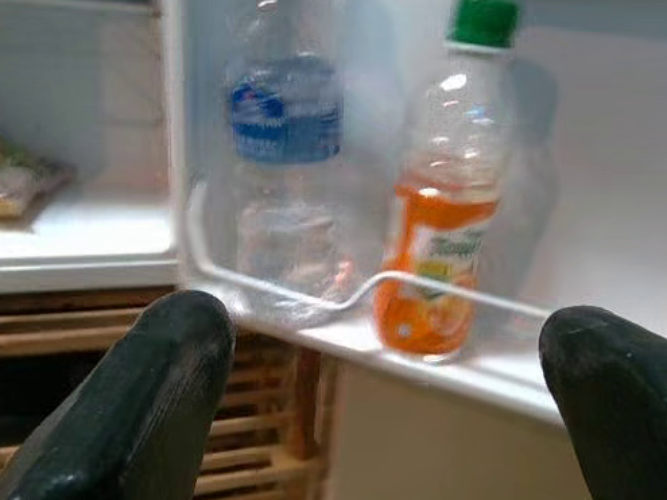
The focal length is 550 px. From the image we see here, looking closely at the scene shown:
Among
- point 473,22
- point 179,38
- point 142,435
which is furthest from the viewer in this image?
point 179,38

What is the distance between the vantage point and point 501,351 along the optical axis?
0.30 m

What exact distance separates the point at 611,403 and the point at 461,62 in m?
0.21

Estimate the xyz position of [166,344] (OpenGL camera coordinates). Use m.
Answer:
(-0.022, -0.013, -0.074)

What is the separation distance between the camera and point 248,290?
1.107ft

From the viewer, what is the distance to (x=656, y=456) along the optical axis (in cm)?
6.5

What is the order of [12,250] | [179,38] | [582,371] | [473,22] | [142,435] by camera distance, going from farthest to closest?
[12,250] > [179,38] > [473,22] > [582,371] > [142,435]

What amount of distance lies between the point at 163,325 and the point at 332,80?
0.776 ft

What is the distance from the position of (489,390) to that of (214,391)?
22.5 centimetres

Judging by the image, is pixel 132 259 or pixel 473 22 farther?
pixel 132 259

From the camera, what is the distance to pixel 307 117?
0.933 ft

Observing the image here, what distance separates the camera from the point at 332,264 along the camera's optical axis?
33.2 cm

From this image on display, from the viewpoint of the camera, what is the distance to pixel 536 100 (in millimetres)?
255

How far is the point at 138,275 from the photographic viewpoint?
470 millimetres

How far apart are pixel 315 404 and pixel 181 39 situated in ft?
1.17

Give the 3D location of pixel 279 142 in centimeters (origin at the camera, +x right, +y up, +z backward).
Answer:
(-2.7, 5.5, -28.4)

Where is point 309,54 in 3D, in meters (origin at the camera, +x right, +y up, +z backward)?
(-0.012, 0.100, -0.288)

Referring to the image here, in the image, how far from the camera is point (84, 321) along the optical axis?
17.46 inches

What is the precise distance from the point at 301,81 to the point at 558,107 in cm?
12.6

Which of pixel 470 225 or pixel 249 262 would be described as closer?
pixel 470 225

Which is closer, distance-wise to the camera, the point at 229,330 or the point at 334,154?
the point at 229,330

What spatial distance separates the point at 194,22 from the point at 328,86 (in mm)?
79

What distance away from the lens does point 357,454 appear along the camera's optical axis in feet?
1.76
